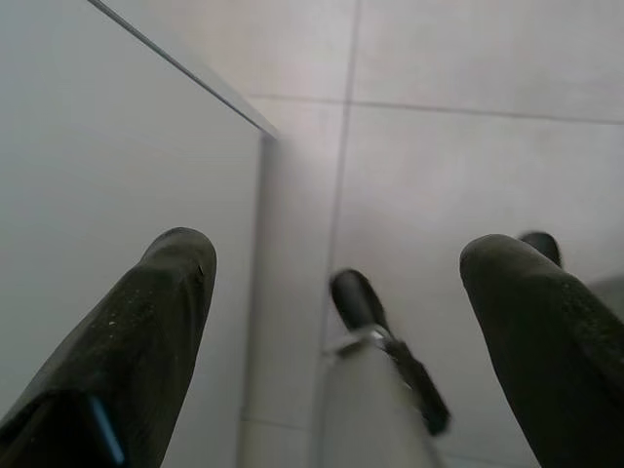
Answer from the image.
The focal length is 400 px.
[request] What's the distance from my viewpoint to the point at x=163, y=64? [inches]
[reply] About 12.9in.
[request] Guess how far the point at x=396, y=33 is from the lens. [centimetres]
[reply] About 61.8cm.
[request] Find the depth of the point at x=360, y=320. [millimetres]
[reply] About 651mm.
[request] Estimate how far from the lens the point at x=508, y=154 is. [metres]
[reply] About 0.615m.
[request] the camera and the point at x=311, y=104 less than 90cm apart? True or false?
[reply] True.
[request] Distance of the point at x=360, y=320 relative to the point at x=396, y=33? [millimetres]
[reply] About 458mm.
